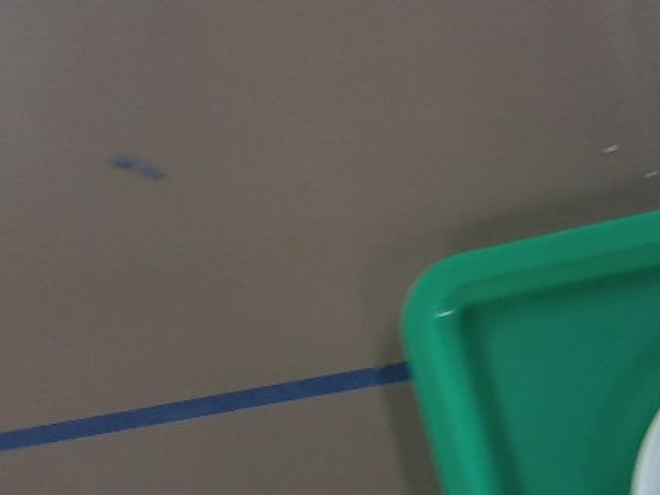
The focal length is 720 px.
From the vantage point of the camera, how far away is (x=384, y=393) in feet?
1.260

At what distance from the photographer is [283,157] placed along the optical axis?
396 millimetres

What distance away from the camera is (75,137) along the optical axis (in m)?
0.420

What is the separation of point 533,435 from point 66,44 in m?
0.337

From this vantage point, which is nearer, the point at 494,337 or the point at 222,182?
the point at 494,337

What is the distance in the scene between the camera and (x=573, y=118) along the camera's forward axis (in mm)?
365

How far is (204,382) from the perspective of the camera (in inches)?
15.75

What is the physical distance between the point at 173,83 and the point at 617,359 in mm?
279

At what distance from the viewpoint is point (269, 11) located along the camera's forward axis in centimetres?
40.0

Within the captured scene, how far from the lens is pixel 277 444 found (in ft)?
1.285

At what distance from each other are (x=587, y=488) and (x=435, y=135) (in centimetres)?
19.2

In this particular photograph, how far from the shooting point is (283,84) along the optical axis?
397mm

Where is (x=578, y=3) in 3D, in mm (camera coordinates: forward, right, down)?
(366, 129, -126)

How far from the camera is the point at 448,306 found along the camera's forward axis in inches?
13.83

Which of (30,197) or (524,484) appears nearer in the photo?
(524,484)

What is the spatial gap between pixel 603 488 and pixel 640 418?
0.126 ft

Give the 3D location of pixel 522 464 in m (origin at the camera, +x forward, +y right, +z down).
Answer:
(0.352, 0.095, 0.107)

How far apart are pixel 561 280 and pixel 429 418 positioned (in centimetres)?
9.3

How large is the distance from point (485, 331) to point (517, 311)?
0.062 feet

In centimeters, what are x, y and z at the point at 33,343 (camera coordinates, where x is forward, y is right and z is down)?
(41.8, -16.8, 5.5)

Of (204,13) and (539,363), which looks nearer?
(539,363)
